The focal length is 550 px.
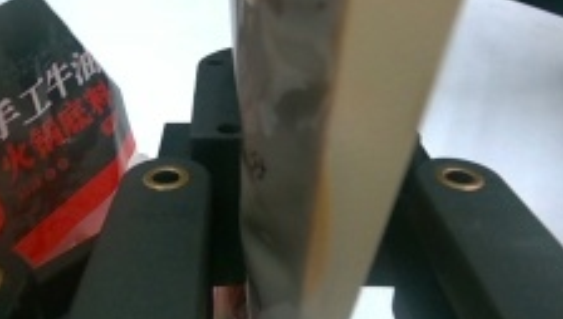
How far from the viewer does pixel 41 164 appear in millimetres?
152

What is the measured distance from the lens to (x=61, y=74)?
0.156m

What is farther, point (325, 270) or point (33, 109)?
point (33, 109)

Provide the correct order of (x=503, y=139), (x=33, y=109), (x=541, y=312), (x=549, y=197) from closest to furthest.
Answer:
1. (x=541, y=312)
2. (x=33, y=109)
3. (x=549, y=197)
4. (x=503, y=139)

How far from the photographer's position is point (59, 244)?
0.156 metres

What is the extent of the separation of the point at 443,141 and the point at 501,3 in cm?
28.4

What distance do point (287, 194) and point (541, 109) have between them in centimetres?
40.7

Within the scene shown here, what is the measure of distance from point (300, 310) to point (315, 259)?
0.39 inches

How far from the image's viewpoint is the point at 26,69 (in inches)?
5.62

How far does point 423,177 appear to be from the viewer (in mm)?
81

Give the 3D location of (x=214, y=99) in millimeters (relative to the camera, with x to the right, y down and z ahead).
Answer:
(-12, -11, 97)

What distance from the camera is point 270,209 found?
72 mm

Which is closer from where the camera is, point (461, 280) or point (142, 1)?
point (461, 280)

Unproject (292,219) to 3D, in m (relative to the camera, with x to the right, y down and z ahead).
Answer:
(0.001, 0.007, 0.069)

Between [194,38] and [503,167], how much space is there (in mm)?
232

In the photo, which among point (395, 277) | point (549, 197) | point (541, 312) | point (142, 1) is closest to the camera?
point (541, 312)

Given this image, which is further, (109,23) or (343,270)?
(109,23)

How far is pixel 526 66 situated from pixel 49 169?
1.403 feet

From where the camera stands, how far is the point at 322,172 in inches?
2.42

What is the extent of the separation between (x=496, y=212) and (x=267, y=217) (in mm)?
30

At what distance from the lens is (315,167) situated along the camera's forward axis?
62 mm

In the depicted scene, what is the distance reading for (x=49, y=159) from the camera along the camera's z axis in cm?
15.4

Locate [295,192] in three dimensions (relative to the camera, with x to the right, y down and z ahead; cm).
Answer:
(0.2, 0.4, 6.6)
